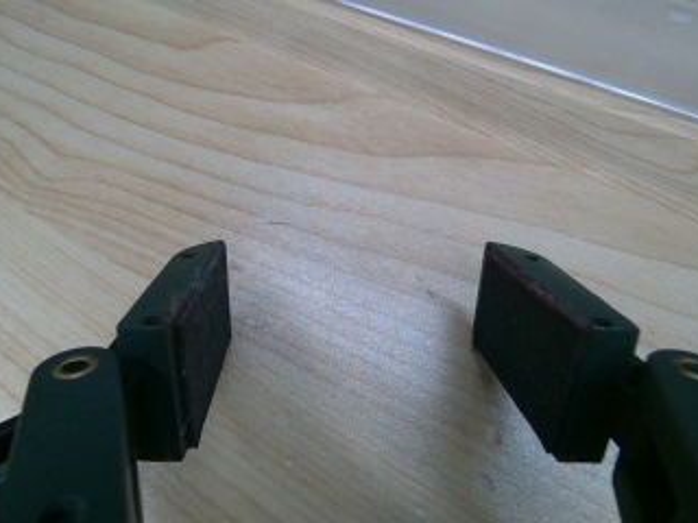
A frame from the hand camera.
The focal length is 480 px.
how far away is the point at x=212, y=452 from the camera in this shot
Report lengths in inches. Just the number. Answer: 3.8
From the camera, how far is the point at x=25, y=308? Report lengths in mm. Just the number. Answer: 109
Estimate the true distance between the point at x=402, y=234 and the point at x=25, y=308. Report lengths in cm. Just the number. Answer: 9.5
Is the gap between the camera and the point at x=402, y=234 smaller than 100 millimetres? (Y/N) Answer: N
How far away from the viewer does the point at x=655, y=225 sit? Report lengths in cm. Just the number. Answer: 13.2
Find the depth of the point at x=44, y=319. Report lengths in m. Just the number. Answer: 0.108
